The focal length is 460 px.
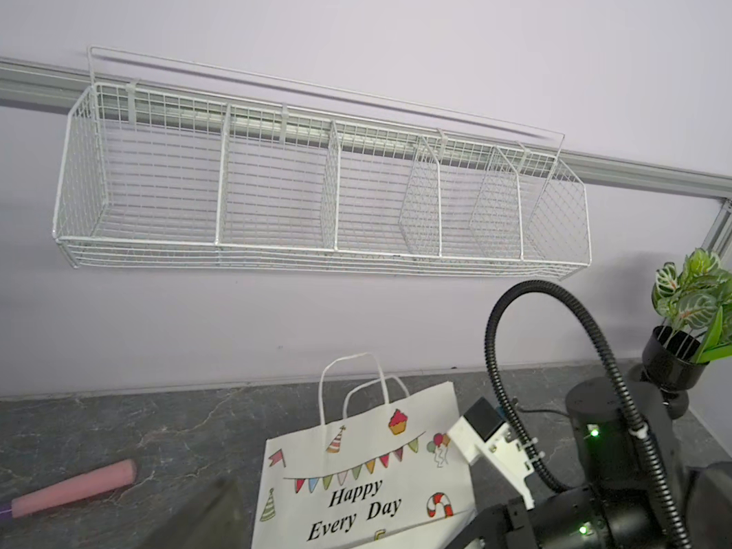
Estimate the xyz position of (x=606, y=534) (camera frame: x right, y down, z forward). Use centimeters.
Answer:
(16.4, 16.5, 30.0)

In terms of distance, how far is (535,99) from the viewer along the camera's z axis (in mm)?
602

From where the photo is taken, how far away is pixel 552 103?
23.94 inches

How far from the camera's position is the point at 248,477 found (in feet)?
2.056

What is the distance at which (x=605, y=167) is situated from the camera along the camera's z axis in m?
0.667

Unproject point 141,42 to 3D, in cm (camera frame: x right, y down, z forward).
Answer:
(-22.7, -23.0, 52.6)

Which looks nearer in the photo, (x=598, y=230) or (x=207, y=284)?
(x=207, y=284)

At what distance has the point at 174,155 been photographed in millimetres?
582

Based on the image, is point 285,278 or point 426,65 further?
point 285,278

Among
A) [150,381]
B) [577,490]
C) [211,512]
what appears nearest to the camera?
[211,512]

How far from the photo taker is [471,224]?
687 mm

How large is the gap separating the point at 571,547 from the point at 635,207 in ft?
2.005

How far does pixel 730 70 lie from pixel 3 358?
1.094 meters

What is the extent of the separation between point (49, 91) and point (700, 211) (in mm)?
970

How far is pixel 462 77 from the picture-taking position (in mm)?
574

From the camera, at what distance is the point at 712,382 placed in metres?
0.787

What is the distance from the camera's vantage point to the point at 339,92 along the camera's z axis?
0.569 metres

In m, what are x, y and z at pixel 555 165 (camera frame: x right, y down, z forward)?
(0.280, -0.151, 0.634)

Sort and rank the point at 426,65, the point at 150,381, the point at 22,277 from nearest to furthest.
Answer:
the point at 426,65 < the point at 22,277 < the point at 150,381

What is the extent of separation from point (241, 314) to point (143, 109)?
281 mm

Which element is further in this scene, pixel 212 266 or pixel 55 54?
pixel 212 266

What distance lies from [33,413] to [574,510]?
2.126ft

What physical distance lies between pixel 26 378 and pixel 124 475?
0.216 m
